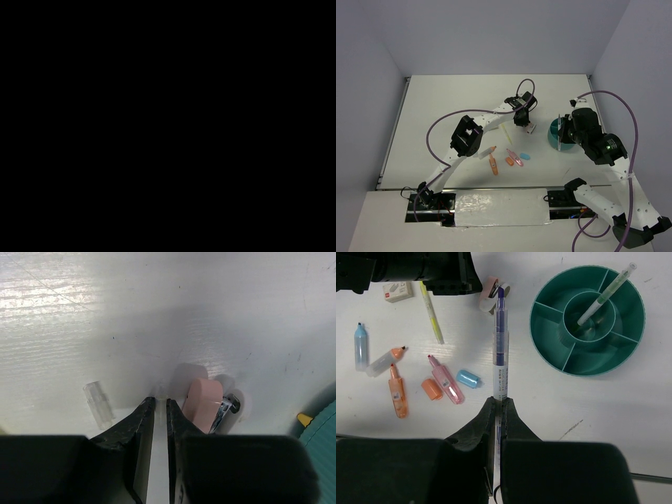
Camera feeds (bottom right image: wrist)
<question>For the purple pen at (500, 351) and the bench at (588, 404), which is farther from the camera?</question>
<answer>the bench</answer>
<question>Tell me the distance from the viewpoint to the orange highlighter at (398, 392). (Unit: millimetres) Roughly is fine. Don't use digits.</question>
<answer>four hundred seventeen millimetres</answer>
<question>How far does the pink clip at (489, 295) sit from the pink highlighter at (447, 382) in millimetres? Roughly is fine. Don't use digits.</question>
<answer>one hundred eighty millimetres</answer>
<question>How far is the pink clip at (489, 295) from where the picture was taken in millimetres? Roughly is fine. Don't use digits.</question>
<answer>three hundred sixty-five millimetres</answer>
